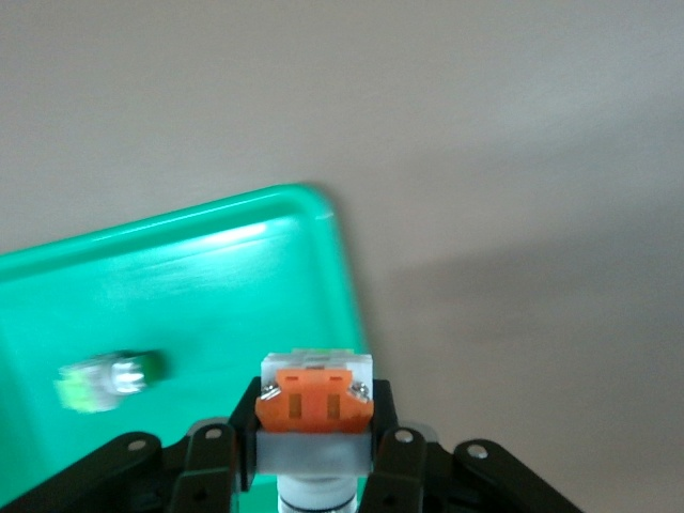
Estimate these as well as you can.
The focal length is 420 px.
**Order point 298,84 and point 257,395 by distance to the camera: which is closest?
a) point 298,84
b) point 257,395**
b) point 257,395

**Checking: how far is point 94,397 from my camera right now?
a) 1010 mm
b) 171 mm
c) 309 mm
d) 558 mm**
c) 309 mm

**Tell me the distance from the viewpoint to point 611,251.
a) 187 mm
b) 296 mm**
b) 296 mm

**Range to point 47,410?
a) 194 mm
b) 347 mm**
b) 347 mm

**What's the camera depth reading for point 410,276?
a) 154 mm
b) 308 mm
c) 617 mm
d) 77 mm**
b) 308 mm

